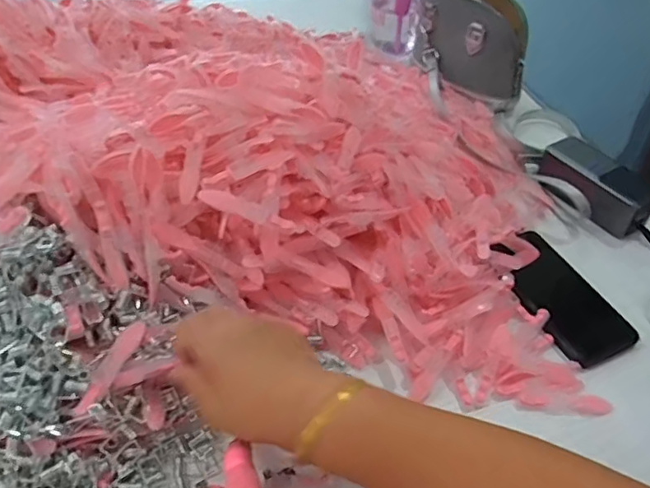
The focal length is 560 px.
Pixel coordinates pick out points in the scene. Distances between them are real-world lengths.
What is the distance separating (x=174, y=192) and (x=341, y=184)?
0.138 meters

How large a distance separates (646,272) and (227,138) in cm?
45.4

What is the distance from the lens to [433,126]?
650 millimetres

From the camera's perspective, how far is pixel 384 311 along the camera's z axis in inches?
18.83

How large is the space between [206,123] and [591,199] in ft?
1.389

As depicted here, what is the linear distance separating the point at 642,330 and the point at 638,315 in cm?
1.9

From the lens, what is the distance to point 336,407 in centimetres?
35.1

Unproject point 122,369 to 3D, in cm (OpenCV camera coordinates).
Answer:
(-14.4, 9.0, 40.9)

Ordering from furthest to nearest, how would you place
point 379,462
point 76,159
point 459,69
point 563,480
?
1. point 459,69
2. point 76,159
3. point 379,462
4. point 563,480

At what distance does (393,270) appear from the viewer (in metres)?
0.481

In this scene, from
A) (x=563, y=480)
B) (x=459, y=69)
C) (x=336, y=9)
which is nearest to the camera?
(x=563, y=480)

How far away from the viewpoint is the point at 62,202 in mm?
440

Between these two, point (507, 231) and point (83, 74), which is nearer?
point (507, 231)

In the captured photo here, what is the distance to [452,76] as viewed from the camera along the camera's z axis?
79.4 cm

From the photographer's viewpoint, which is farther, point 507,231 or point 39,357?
point 507,231

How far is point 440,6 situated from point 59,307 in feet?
2.036

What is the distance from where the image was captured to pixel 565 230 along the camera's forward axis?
61.5 centimetres

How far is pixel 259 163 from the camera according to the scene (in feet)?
1.551

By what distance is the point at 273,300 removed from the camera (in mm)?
493

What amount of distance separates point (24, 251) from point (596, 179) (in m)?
0.553

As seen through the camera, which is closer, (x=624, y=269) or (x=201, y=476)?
(x=201, y=476)

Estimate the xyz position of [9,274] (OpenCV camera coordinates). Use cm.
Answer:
(-21.5, 2.1, 40.0)

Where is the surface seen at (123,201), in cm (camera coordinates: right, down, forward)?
(-16.0, -3.4, 46.4)
